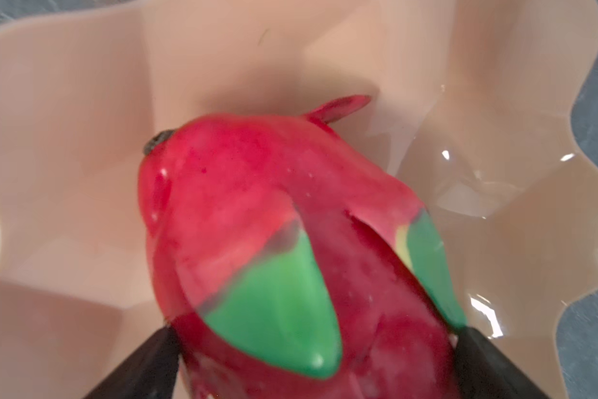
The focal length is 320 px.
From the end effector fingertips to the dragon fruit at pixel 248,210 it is 48 millimeters.
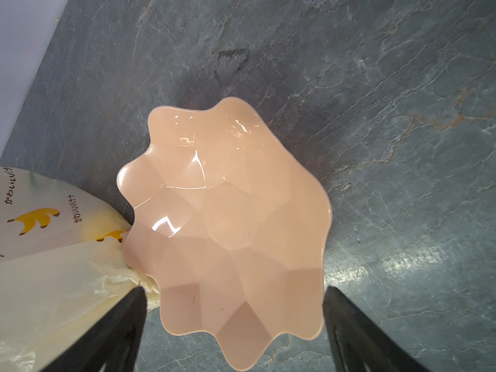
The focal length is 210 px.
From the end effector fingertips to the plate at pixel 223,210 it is 171 millimeters.
